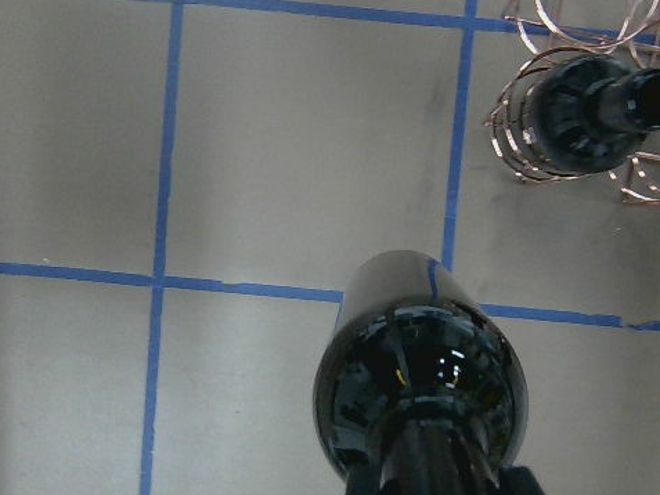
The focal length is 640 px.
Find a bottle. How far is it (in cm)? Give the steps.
Location: (591, 111)
Endpoints: (561, 65), (634, 150)
Size in pixels = sqrt((634 - 561)^2 + (150 - 65)^2) = 112 px
True size ≈ 6.6 cm
Depth = focal length * true size / size in pixels = 640 * 6.6 / 112 = 37.7 cm
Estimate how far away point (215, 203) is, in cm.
54.1
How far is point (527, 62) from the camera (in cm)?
51.9
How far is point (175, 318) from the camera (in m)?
0.55
